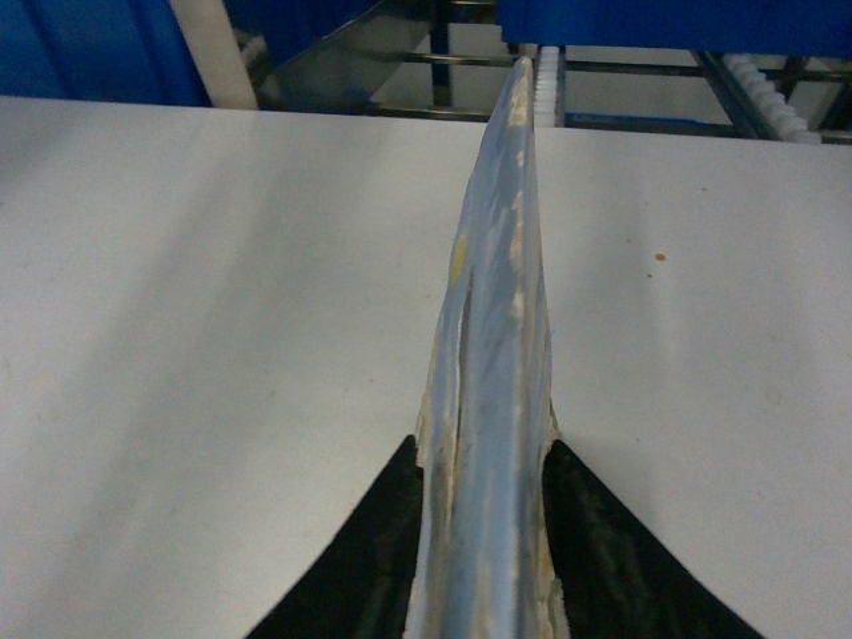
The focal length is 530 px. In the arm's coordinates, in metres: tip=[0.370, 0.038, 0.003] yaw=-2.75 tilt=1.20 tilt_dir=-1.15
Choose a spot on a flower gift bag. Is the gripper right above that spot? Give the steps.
Flower gift bag: at (493, 306)
Spot straight below the gripper: (485, 451)
Offset right in the picture: about 0.002 m
Offset up in the picture: about 0.014 m
Picture right, in the arm's axes = (cos(yaw), sin(yaw)) = (cos(-2.75), sin(-2.75)) = (-0.924, -0.382)
Picture up, in the arm's axes = (-sin(yaw), cos(yaw)) = (0.382, -0.924)
Move = offset right * picture right + offset up * picture up = 0.002 * (-0.924, -0.382) + 0.014 * (0.382, -0.924) = (0.004, -0.014) m
Goal = tip + move = (0.370, 0.038) + (0.004, -0.014) = (0.374, 0.024) m
Distance to move = sqrt(0.004^2 + (-0.014)^2) = 0.015 m
Lined up (within 0.02 m)? 0.015 < 0.02, so yes
